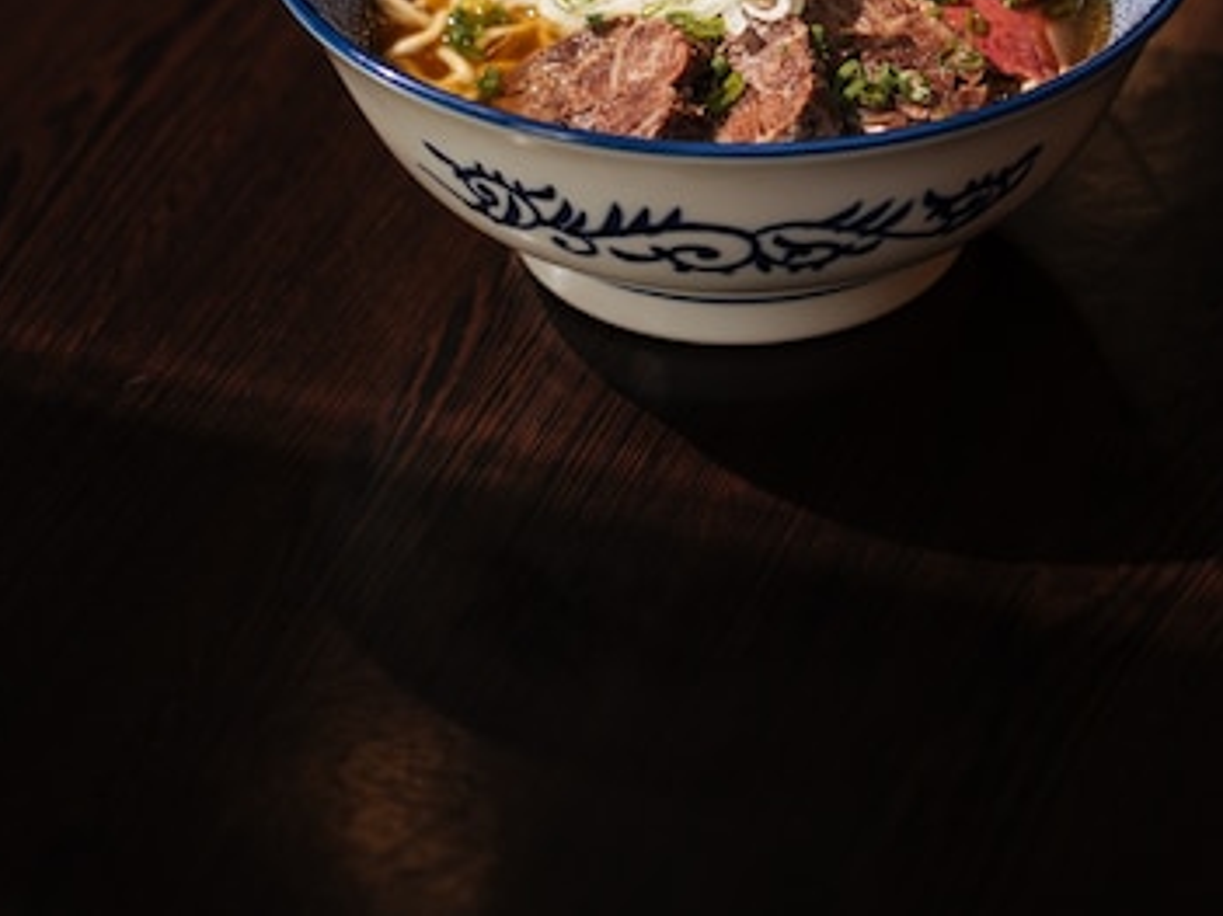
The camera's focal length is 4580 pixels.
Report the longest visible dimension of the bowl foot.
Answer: 8.9 cm.
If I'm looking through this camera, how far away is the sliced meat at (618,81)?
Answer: 97.9 cm.
